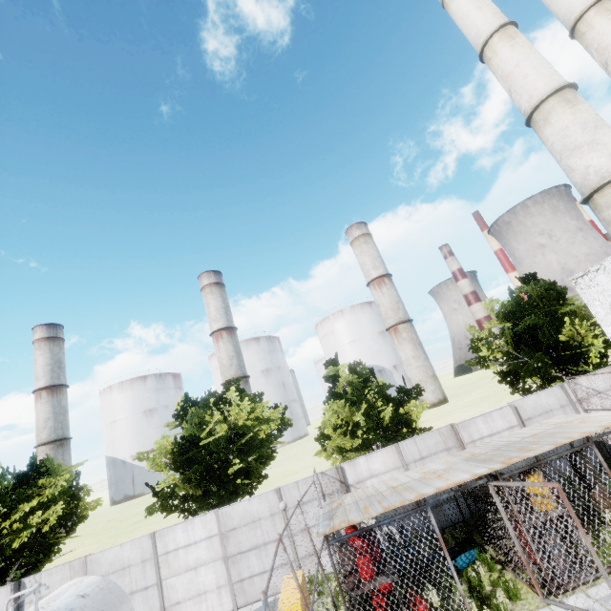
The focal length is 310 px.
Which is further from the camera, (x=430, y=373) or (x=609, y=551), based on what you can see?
(x=430, y=373)

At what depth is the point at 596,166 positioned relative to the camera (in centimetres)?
1616

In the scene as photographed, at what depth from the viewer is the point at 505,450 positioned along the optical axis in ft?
33.8

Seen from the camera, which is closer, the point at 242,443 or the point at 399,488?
the point at 399,488

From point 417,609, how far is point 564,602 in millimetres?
3536

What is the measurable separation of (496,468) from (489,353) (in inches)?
487

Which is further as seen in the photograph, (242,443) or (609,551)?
(242,443)

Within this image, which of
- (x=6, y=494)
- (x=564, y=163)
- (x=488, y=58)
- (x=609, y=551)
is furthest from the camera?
(x=488, y=58)

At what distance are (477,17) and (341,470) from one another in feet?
96.2

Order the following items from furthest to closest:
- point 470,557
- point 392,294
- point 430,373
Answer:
1. point 392,294
2. point 430,373
3. point 470,557

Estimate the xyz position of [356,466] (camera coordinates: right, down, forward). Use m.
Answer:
(2.36, 7.43, 14.11)

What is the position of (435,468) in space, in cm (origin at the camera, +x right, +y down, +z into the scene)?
(481, 601, 1127)

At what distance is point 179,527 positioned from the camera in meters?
13.6

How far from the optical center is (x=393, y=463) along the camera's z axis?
1409 cm

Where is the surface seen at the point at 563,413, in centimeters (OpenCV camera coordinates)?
(1229, 516, 1454)

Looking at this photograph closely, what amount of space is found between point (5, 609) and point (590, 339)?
77.9ft

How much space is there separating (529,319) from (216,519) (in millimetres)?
20427

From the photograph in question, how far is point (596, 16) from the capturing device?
65.6ft

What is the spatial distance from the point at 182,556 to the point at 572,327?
22.1m

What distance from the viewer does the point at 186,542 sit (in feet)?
43.9

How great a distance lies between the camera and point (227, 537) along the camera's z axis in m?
13.3

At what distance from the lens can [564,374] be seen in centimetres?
1677

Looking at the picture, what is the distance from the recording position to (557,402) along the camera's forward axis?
14719mm
